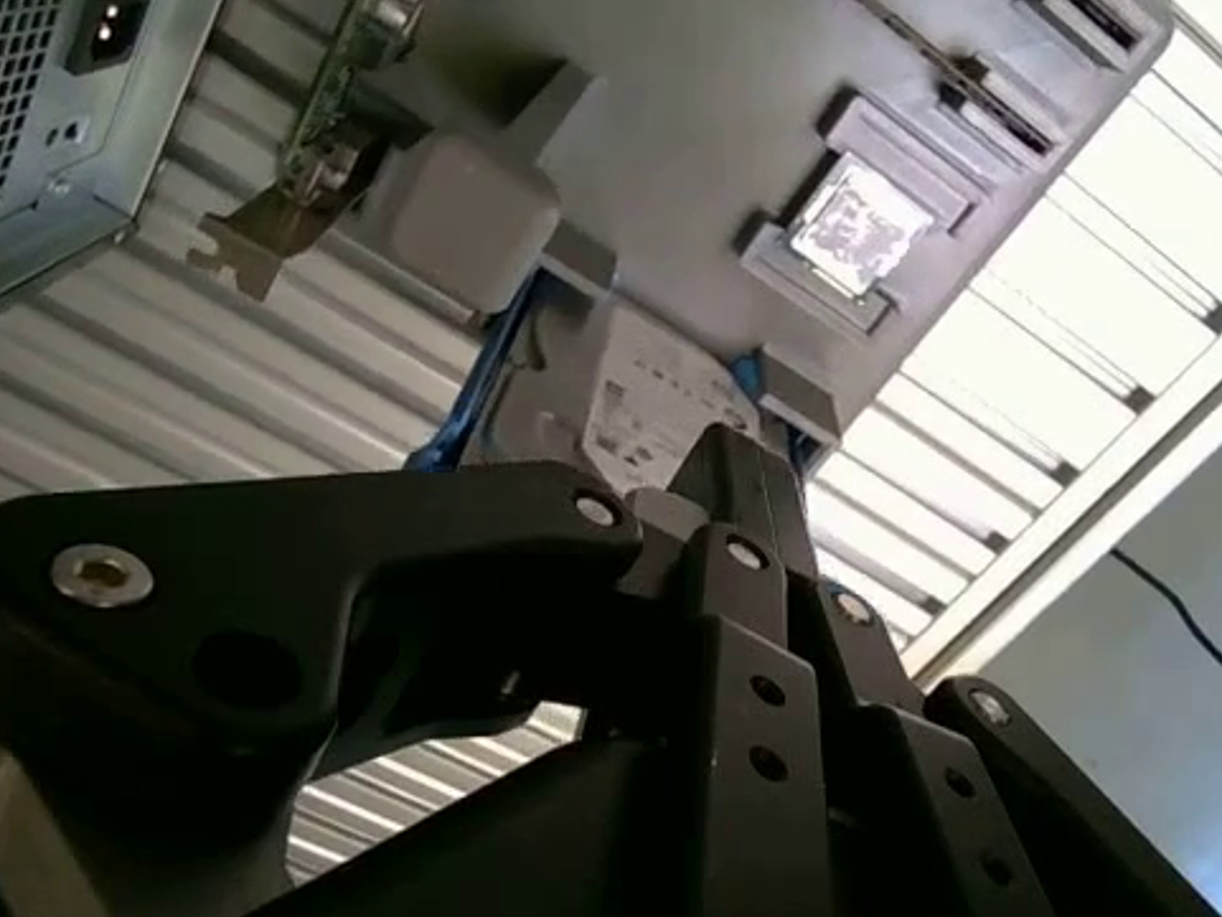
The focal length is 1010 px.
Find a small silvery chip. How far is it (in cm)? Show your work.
Pixel: (859, 227)
Endpoints: (822, 272), (894, 183)
Apparent span = sqrt((894 - 822)**2 + (272 - 183)**2) = 114 px
True span ~ 3.6 cm
Depth = focal length * true span / apparent span = 1010 * 3.6 / 114 = 31.9 cm
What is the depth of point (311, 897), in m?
0.061
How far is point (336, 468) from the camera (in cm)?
39.7
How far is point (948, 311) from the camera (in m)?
0.361
